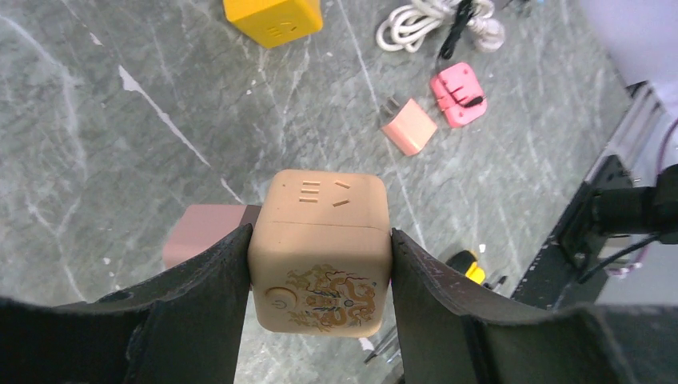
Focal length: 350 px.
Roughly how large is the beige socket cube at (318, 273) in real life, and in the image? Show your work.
Physical span ≈ 7.1 cm
Opposite edges: (314, 333), (325, 172)
Span in the image = √((325 - 314)² + (333 - 172)²) = 161 px
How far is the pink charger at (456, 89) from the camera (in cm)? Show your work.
Physical span ≈ 6.5 cm
Opposite edges: (446, 69), (472, 121)
Span in the image = √((472 - 446)² + (121 - 69)²) = 58 px
Distance = focal length · physical span / span in the image = 350 · 6.5 / 58 = 39.2 cm
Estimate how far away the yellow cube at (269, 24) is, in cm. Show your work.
Physical span ≈ 7.3 cm
Opposite edges: (233, 24), (322, 24)
Span in the image = 322 - 233 = 89 px
Distance = focal length · physical span / span in the image = 350 · 7.3 / 89 = 28.7 cm
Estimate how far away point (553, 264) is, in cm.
44.7
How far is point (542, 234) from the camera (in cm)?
44.7
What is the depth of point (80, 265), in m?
0.241
